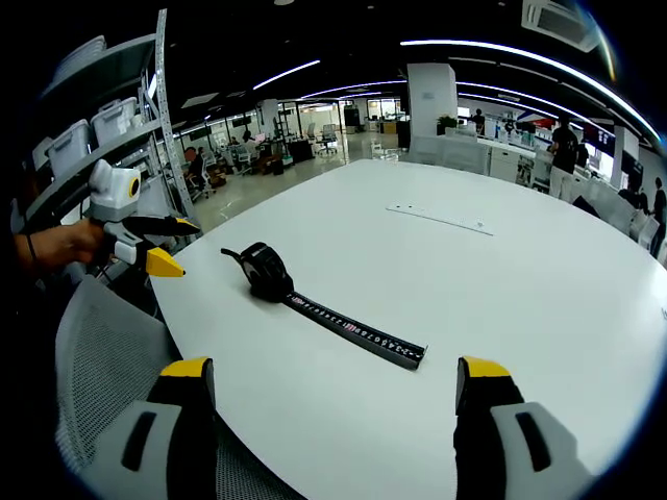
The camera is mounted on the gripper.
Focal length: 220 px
**The spot at pixel x=225, y=336 is it farther from camera than the white socket strip at x=438, y=218?**
no

**Which is further into the scene, the black tape measure at x=263, y=269 or the spot at pixel x=353, y=154?**
The more distant is the spot at pixel x=353, y=154.

**Need depth of the spot at pixel x=379, y=153 from the camera. I need it in millimetres. No need to be exact.**
Its depth is about 4611 mm.

**What distance separates the spot at pixel x=315, y=127 from the camera in millimetres? No need to be exact.**
It's 5283 mm away.

**What's the distance between the white socket strip at x=438, y=218 and the black tape measure at x=263, y=269 in millimetres? No need to be exact.**
About 429 mm, straight-line.

**For this image, is the camera closer to the spot at pixel x=200, y=265 or not, when compared with the spot at pixel x=279, y=356?**
no

